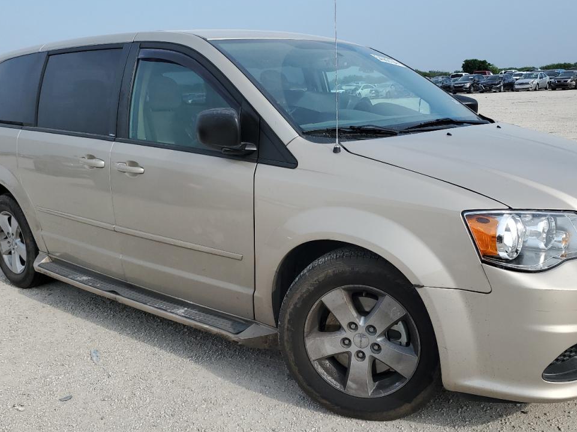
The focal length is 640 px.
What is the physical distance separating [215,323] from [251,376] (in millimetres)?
368

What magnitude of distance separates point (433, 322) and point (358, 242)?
467 millimetres

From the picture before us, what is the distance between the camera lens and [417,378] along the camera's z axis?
2773mm

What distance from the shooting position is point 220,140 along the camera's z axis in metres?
3.11

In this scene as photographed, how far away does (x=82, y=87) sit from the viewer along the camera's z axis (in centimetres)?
432

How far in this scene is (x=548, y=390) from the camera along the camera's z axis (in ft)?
8.28

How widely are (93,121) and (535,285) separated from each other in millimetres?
2918

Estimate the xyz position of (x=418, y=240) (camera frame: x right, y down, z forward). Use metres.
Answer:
(0.54, 0.10, 2.63)

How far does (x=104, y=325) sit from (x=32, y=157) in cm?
130

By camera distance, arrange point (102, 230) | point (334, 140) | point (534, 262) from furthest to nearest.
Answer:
point (102, 230) → point (334, 140) → point (534, 262)

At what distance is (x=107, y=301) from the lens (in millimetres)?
4892

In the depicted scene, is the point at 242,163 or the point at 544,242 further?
the point at 242,163

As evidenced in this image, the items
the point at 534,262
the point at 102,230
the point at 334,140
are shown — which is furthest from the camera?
the point at 102,230

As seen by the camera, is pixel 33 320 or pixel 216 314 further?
pixel 33 320

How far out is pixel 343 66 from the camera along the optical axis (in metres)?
3.91

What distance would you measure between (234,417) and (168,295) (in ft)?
3.32

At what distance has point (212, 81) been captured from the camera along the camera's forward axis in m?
3.45

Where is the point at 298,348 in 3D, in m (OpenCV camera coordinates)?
(0.05, 0.64, 3.07)

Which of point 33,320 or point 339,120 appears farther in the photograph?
point 33,320

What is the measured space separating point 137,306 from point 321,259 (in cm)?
141

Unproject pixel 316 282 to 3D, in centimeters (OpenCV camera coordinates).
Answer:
(13, 31, 294)

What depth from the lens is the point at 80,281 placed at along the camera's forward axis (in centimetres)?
431

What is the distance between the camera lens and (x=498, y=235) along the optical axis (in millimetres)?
2467
